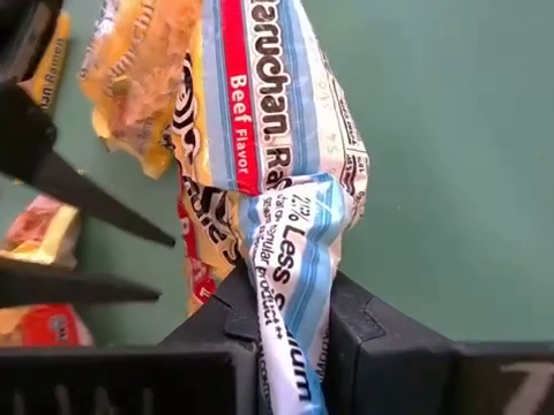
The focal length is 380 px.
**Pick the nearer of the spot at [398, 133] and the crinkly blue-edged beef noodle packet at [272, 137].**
the crinkly blue-edged beef noodle packet at [272, 137]

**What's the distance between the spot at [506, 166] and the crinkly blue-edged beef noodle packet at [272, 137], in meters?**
0.088 metres

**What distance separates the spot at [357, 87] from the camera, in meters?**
0.166 metres

